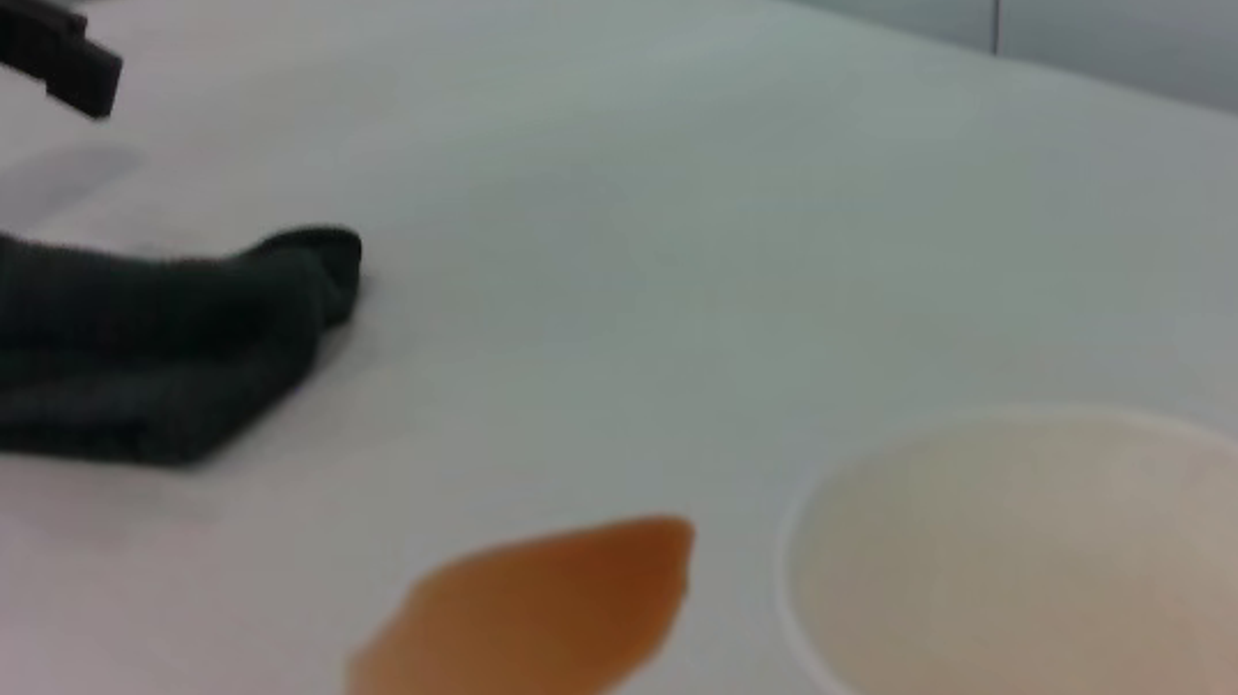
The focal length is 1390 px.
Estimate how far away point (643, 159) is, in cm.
52.3
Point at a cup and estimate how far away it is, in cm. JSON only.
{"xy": [1066, 615], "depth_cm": 27.0}
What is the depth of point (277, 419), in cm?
36.7
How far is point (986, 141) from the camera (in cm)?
52.2
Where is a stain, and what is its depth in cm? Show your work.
Pixel: (518, 634)
Opposite edges: (348, 675), (682, 598)
Size in pixels = √((682 - 348)² + (675 - 598)²) = 343 px
Physical size ≈ 6.8 cm
Distance = focal length · physical size / size in pixels = 1390 · 6.8 / 343 = 27.6 cm
